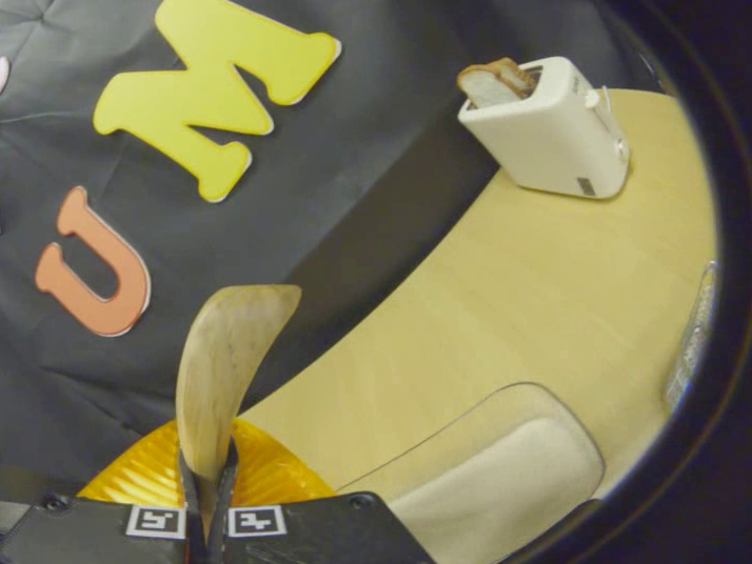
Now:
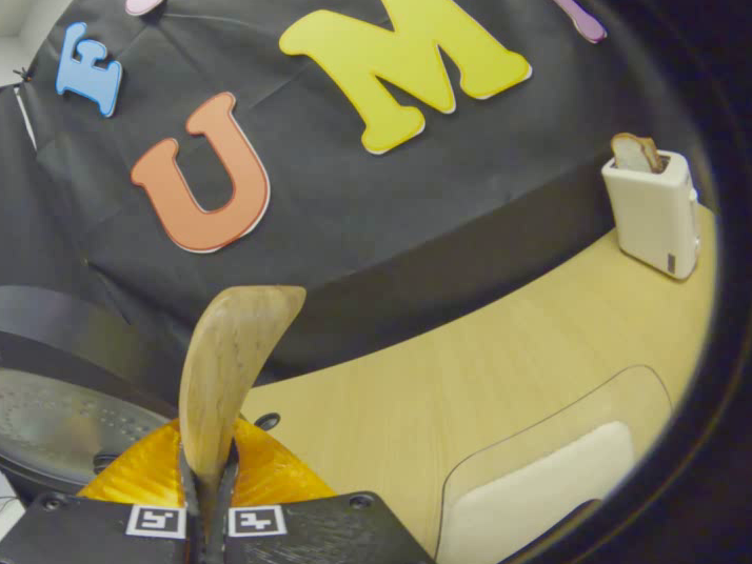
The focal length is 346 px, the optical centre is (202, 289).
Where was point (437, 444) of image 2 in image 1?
[369, 455]
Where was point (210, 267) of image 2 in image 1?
[131, 344]
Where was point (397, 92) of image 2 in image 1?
[212, 132]
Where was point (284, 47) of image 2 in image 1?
[100, 128]
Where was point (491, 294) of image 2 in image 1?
[394, 281]
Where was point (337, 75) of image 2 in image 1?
[153, 139]
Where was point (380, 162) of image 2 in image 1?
[226, 206]
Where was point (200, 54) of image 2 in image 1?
[41, 154]
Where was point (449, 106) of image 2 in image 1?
[266, 126]
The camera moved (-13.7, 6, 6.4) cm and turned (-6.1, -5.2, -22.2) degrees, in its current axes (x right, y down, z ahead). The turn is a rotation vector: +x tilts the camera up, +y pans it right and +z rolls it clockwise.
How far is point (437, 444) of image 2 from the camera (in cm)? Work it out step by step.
Match in image 1: (369, 455)
Lens distortion: too large to triangulate
Depth by eye ≈ 30.2 cm
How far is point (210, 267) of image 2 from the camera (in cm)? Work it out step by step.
Match in image 1: (131, 344)
Lens distortion: too large to triangulate
Depth by eye ≈ 80.2 cm
